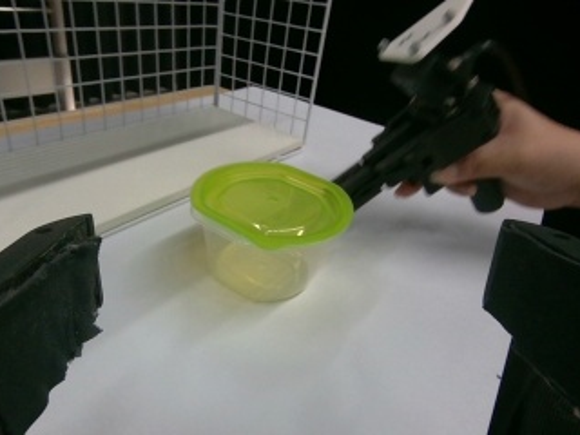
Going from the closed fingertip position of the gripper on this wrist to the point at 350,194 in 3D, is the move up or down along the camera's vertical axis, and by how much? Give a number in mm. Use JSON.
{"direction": "up", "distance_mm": 25}

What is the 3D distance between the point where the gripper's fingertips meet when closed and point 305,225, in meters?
0.14

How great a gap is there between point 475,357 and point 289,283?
0.12 metres

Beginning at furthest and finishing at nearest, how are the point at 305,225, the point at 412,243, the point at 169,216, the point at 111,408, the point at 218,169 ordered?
1. the point at 412,243
2. the point at 169,216
3. the point at 218,169
4. the point at 305,225
5. the point at 111,408

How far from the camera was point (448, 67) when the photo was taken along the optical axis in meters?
0.27

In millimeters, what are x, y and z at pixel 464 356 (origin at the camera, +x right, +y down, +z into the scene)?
(109, 87, 256)

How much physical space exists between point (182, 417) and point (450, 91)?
26.8 cm

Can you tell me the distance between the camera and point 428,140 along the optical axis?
287 millimetres

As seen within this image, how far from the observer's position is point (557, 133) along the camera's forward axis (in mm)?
303

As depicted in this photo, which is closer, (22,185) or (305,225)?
(305,225)

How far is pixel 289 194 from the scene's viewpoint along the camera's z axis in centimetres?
28.2

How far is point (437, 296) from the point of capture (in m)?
0.30

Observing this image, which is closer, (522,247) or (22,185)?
(522,247)

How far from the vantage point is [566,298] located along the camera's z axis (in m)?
0.07

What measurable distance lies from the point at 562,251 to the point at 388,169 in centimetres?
23.4

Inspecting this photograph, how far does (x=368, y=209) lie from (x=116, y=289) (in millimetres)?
251

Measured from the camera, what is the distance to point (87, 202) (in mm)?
303

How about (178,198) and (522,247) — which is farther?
(178,198)

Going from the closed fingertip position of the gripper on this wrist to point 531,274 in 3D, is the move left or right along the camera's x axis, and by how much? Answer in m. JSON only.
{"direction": "right", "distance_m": 0.047}

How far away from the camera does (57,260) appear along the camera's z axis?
0.222 ft

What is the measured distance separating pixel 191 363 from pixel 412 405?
0.12 meters

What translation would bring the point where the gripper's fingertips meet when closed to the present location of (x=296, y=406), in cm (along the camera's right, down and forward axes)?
(0.3, 9.0, 8.9)

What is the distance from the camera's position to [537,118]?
30.3 centimetres

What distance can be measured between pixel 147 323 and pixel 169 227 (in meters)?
0.10

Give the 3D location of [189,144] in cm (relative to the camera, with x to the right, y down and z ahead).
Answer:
(-11.3, -8.2, 43.2)

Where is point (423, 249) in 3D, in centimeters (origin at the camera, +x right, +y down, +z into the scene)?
(11.5, 2.8, 35.5)

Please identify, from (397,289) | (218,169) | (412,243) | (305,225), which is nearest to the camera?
(305,225)
